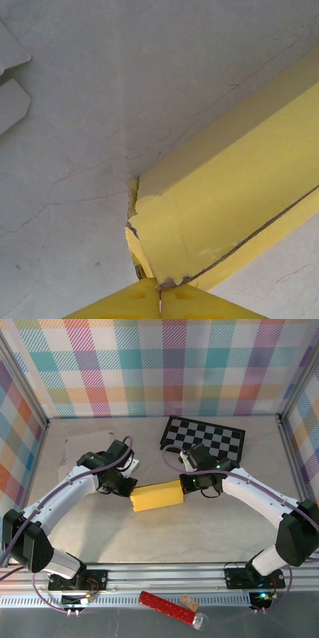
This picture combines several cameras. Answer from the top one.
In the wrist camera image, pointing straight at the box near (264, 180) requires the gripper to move up.
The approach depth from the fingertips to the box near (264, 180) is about 0.02 m.
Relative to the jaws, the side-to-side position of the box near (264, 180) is 0.03 m to the right.
